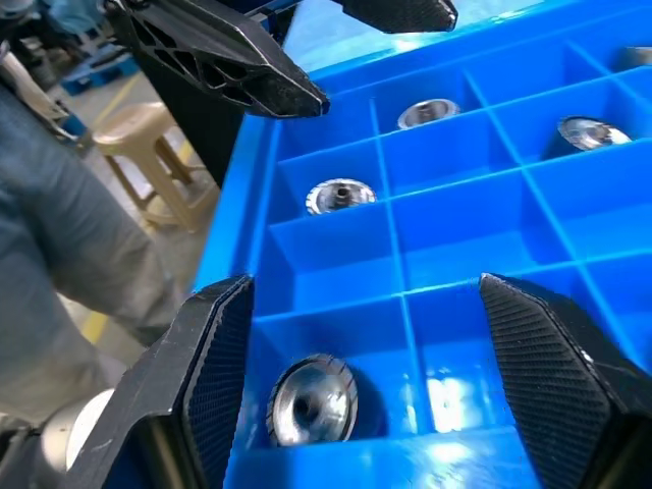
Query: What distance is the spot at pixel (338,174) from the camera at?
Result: I'd estimate 20.7 centimeters.
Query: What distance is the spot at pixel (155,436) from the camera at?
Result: I'd estimate 6.0 centimeters.
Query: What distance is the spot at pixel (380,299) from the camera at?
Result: I'd estimate 13.5 centimeters.
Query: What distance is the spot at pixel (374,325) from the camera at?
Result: I'd estimate 14.3 centimeters.
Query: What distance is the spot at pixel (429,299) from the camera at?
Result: I'd estimate 13.3 centimeters.
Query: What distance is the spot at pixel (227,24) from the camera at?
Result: I'd estimate 10.8 centimeters.
